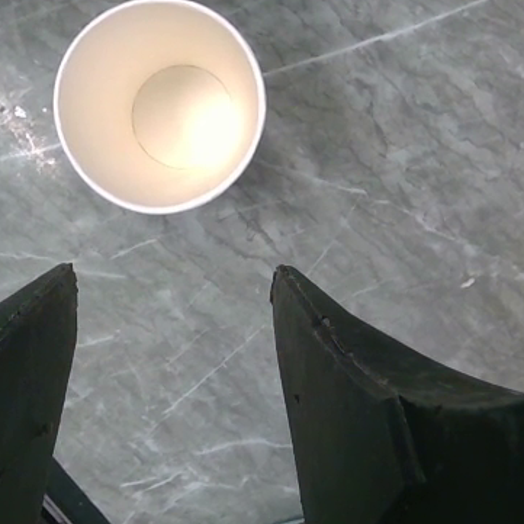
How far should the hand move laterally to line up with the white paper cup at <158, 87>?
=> Left by 17 millimeters
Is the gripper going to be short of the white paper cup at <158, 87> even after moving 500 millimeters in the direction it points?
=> No
